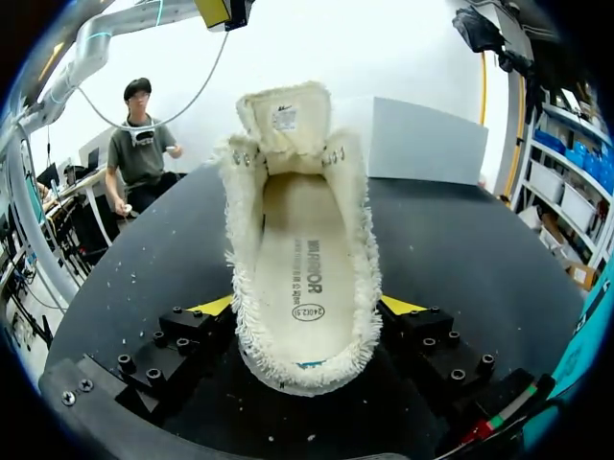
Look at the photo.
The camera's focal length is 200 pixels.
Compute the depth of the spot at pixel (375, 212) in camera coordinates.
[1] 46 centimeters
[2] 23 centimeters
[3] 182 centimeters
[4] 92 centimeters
2
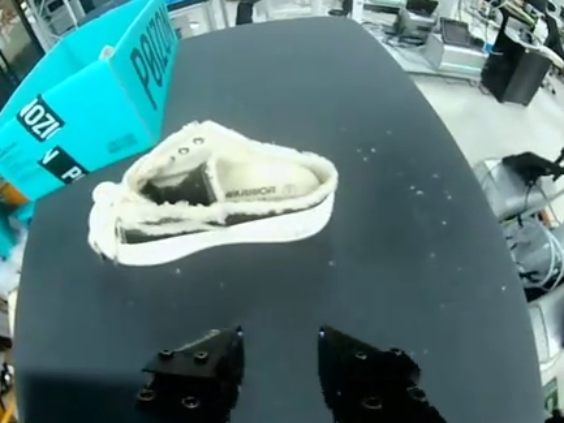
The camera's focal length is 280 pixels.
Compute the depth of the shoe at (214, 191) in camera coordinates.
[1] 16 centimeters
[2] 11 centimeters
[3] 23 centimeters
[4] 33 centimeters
3
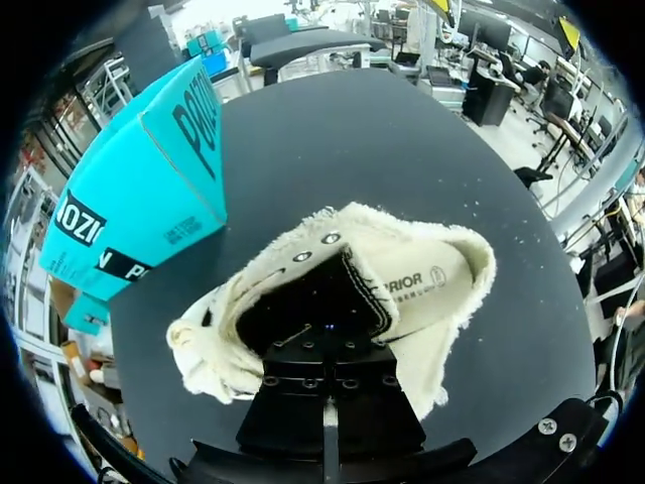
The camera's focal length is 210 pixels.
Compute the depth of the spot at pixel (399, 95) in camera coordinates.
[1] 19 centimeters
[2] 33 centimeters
2
